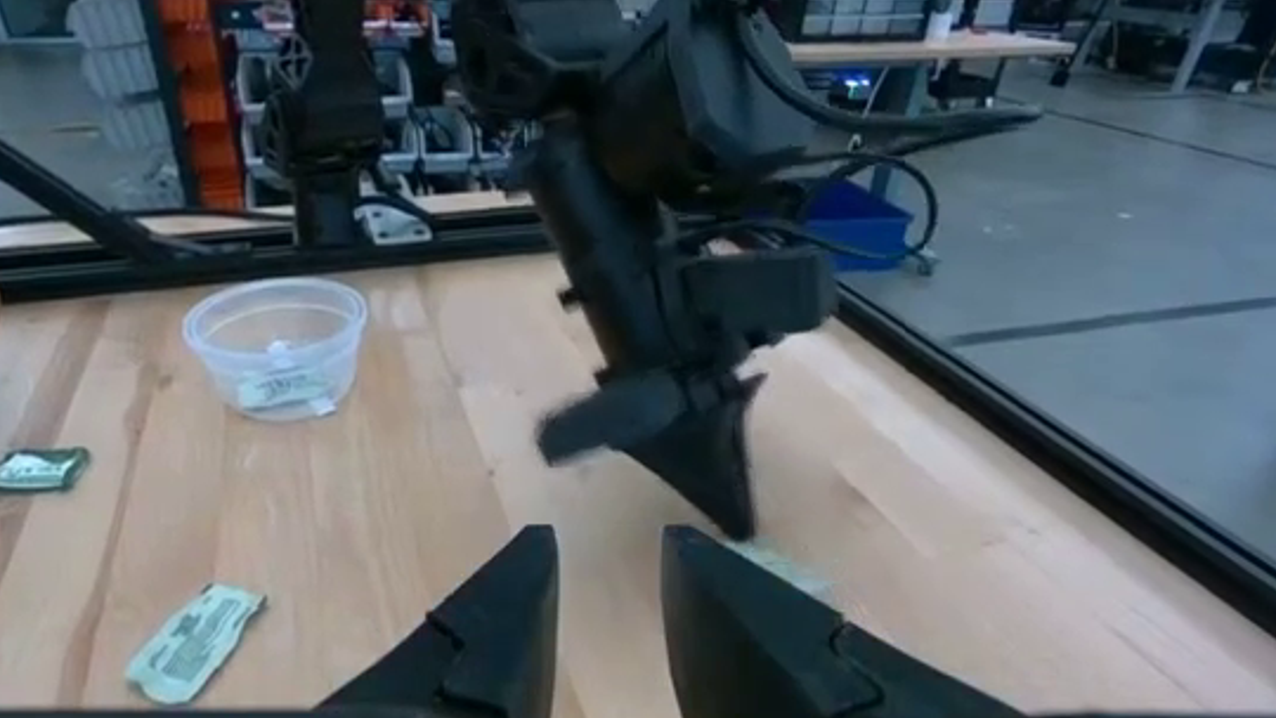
Input: how far away is the green-and-white packet at (173, 667) from the camera in this shot
(Unit: inches) No need to be exact. Number only.
Output: 12
Input: I'd like the real length of the green-and-white packet at (173, 667), please. (Unit: inches) No need to be exact. Number only.
Output: 2
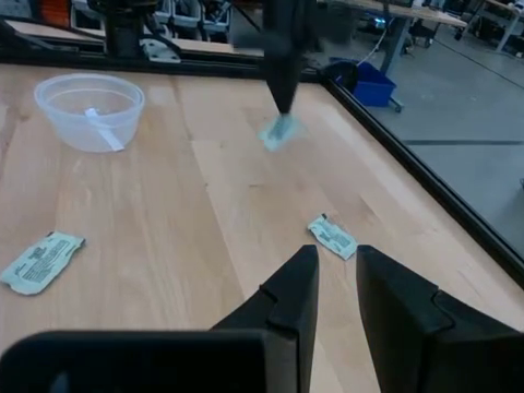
Input: how far away is the green-and-white packet at (40, 263) from the camera in this shot
(Unit: inches) No need to be exact. Number only.
Output: 11
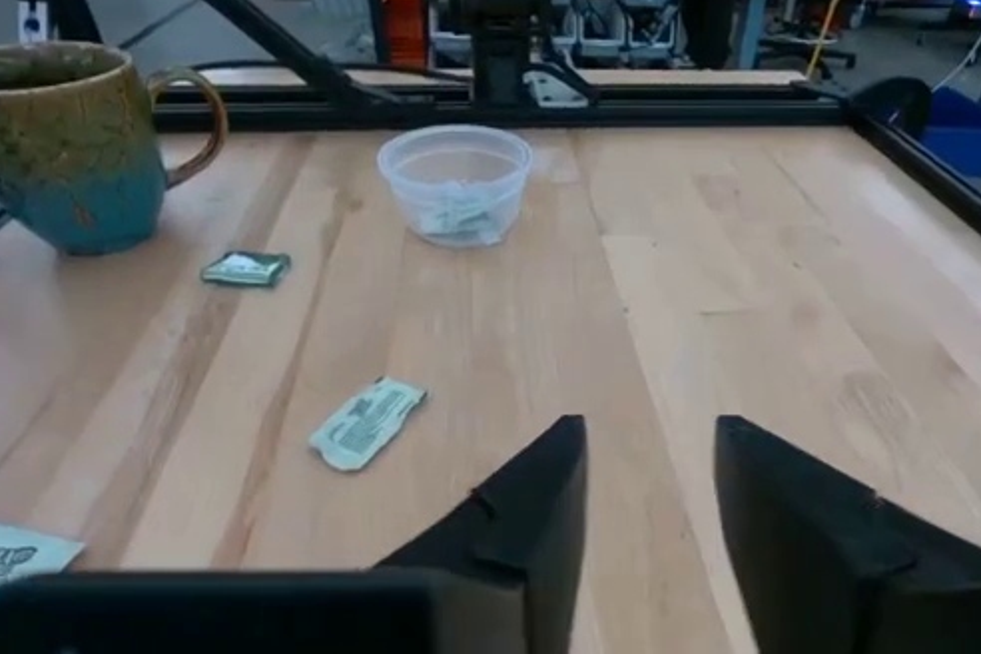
Input: how far away is the green-and-white packet at (367, 419) from the camera in this shot
(Unit: inches) No need to be exact. Number only.
Output: 12
